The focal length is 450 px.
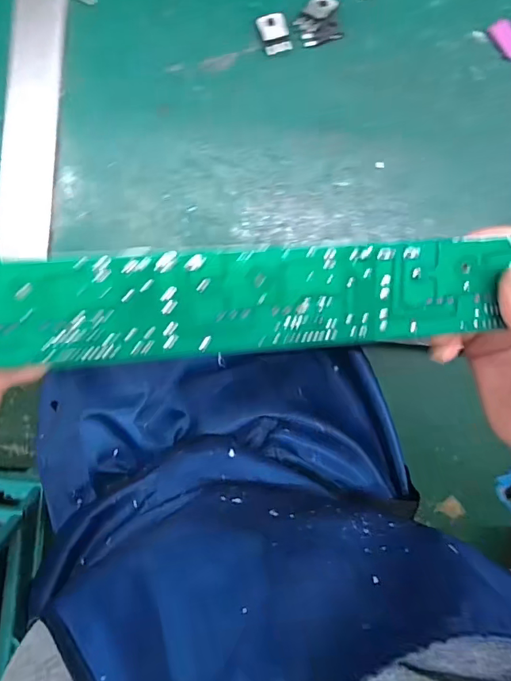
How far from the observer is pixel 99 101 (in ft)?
0.892

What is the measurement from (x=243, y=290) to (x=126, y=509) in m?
0.218

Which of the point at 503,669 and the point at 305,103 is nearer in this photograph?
the point at 503,669

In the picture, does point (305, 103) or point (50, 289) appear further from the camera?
point (305, 103)

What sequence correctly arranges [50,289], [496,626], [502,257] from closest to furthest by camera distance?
[50,289]
[496,626]
[502,257]

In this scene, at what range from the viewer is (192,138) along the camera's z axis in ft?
0.935

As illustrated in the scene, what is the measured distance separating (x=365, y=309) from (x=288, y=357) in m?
0.225

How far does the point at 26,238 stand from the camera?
0.895 feet

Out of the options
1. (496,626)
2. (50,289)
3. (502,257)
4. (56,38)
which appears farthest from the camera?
(56,38)

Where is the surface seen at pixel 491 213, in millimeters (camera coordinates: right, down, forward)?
(157, -87, 319)

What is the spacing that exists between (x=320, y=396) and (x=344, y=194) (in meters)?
0.214

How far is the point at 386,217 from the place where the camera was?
31.0cm

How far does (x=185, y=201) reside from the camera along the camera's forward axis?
0.954 ft

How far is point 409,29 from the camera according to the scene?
29.6 centimetres

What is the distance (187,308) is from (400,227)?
0.187 metres

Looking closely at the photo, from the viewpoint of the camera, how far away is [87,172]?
27.6cm

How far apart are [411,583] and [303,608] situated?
0.171 ft

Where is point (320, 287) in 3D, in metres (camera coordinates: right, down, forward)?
(0.027, -0.024, 0.198)

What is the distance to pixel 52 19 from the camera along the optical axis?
25.8 centimetres

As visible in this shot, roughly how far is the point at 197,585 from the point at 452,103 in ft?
1.066

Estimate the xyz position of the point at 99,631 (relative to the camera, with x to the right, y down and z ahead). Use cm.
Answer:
(-7.0, 12.6, 20.5)

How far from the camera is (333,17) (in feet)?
0.924

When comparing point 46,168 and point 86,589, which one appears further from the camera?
point 46,168
